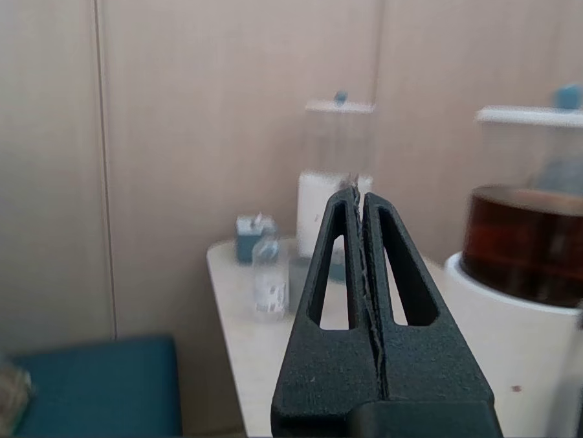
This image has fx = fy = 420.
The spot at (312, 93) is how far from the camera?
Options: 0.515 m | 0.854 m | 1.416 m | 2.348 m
1.416 m
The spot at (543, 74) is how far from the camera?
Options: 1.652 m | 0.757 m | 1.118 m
1.652 m
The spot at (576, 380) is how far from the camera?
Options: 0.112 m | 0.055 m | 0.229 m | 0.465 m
0.465 m
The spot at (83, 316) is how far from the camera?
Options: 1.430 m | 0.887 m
1.430 m
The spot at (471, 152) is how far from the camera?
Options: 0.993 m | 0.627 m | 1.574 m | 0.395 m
1.574 m
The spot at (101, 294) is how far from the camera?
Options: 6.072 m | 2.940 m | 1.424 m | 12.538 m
1.424 m
